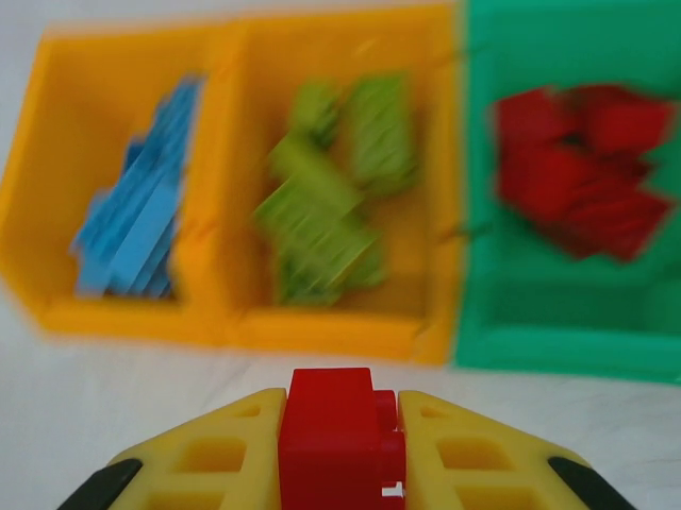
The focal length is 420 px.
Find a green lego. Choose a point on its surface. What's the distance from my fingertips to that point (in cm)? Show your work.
Where the fingertips would meet: pixel (342, 413), depth ≈ 9.3 cm
Green lego: pixel (384, 153), depth ≈ 23.6 cm
Forward = object depth − fingertip depth = 23.6 − 9.3 = 14.3 cm
Right of the fingertips ≈ 2.6 cm
Down from the fingertips ≈ -9.3 cm
Distance = √(forward² + right² + down²) = √(14.3² + 2.6² + (-9.3)²) = 17.3 cm
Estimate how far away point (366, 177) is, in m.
0.236
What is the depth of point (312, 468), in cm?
7.7
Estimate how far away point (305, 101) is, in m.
0.256
